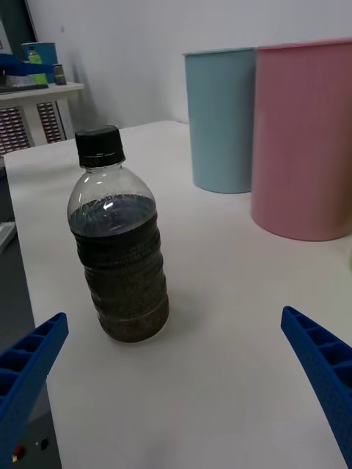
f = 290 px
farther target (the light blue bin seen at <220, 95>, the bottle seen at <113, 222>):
The light blue bin
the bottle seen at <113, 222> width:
0.062m
